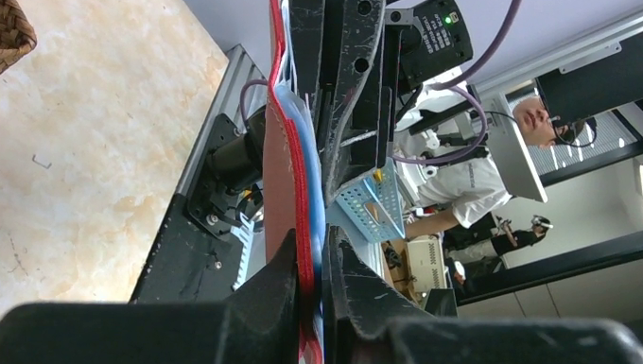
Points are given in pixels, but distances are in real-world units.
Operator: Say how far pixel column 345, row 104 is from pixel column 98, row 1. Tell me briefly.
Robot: About 401 millimeters.
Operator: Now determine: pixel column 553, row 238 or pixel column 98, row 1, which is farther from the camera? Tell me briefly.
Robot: I'd go with pixel column 553, row 238.
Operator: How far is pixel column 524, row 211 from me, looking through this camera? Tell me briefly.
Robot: Around 4506 millimeters.
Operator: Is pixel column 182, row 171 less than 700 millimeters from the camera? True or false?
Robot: True.
